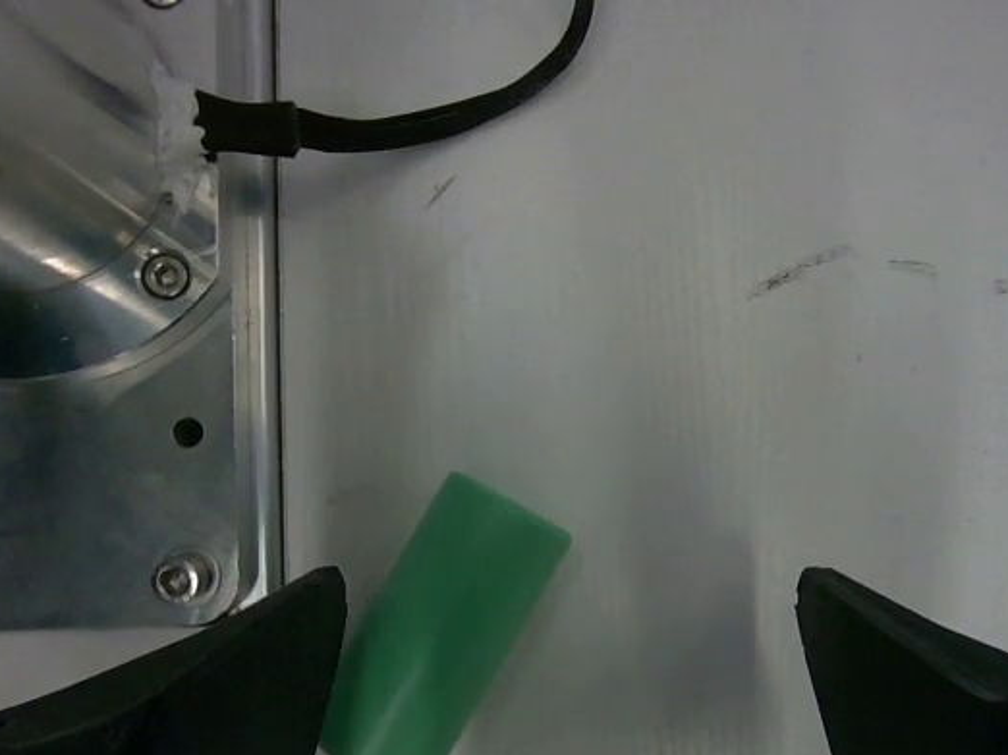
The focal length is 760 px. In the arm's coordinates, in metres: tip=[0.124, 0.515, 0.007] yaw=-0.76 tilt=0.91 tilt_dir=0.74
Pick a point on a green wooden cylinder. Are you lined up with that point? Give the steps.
Green wooden cylinder: at (445, 630)
Where the gripper would land if lowered vertically: (569, 556)
Gap right in the picture ≈ -0.025 m
Gap up in the picture ≈ -0.011 m
Picture right, in the arm's axes = (cos(yaw), sin(yaw)) = (cos(-0.76), sin(-0.76)) = (0.725, -0.689)
Picture up, in the arm's axes = (-sin(yaw), cos(yaw)) = (0.689, 0.725)
Move = gap right × picture right + gap up × picture up = -0.025 × (0.725, -0.689) + (-0.011) × (0.689, 0.725) = (-0.026, 0.009) m
Goal = tip + move = (0.124, 0.515) + (-0.026, 0.009) = (0.098, 0.524) m
Length of the move = √((-0.026)² + 0.009²) = 0.028 m
Lined up (within 0.02 m)? 0.028 ≥ 0.02, so no
